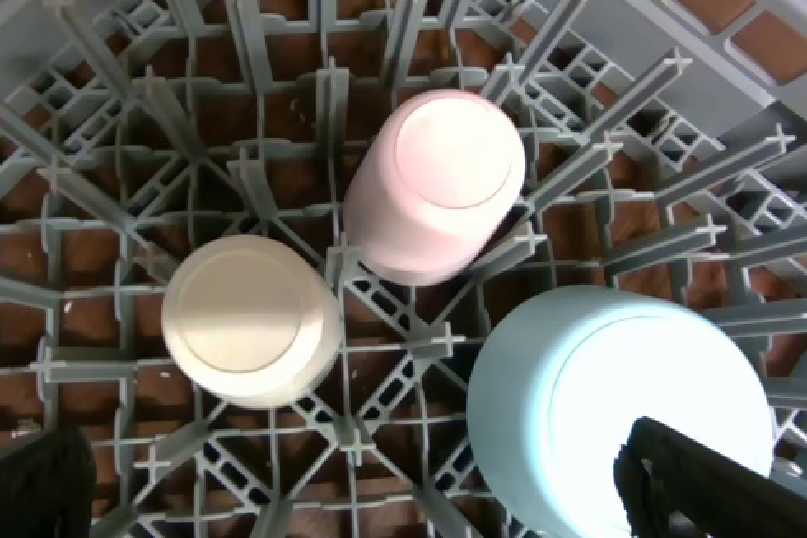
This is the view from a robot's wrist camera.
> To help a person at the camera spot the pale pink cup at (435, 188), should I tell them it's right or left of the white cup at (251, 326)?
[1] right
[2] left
1
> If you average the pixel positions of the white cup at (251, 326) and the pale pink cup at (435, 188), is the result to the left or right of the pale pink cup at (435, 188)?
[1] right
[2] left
2
